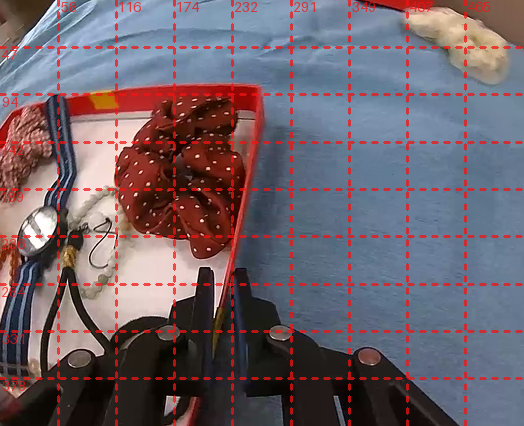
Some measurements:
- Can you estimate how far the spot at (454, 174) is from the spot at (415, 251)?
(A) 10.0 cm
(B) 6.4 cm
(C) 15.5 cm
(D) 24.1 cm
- B
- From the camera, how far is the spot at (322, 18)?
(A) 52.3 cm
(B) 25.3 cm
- B
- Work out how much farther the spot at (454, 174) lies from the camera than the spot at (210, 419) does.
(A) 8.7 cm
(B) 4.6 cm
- B
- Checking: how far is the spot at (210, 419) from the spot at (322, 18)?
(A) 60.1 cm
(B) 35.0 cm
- B
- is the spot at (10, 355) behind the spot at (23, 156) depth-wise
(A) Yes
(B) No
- B
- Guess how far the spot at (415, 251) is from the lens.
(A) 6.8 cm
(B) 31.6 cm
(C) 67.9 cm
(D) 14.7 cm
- D
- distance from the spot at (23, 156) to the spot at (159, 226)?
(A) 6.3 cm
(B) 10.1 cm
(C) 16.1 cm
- C
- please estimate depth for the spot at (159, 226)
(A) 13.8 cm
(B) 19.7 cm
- A
